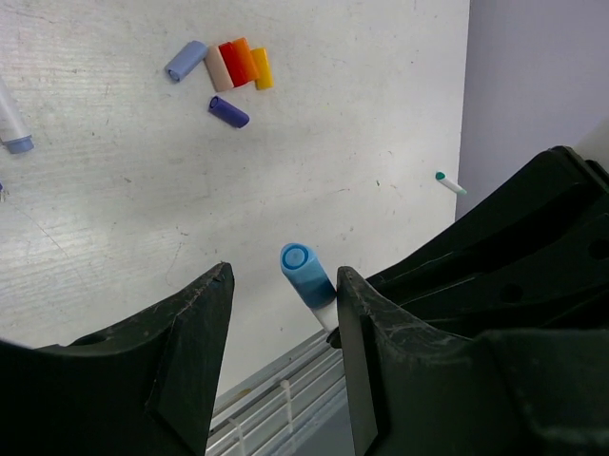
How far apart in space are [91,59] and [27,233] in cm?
10.6

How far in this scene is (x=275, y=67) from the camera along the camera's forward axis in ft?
1.035

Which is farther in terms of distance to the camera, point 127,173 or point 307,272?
point 127,173

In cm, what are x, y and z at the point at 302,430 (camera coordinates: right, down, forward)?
(0.6, 23.8, 44.2)

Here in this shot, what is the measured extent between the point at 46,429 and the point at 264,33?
0.314 m

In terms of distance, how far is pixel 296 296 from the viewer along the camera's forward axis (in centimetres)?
38.9

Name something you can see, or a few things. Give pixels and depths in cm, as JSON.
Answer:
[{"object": "table", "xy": [333, 114], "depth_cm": 38.3}, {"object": "teal-tipped pen", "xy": [450, 182], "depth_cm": 62.6}]

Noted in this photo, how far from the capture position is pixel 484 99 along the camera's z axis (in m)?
0.653

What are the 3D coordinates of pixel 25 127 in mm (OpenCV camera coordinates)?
(-143, -54, 193)

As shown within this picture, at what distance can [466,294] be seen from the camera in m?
0.156

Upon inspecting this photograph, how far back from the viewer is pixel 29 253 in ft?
0.680

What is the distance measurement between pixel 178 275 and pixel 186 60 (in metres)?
0.151

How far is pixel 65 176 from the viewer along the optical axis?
21.4 cm

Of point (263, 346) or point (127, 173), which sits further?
point (263, 346)

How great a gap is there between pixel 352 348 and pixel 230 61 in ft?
0.779

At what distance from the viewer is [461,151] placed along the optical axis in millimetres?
702

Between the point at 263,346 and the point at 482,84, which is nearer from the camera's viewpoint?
the point at 263,346

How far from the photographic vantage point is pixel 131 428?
0.067 meters
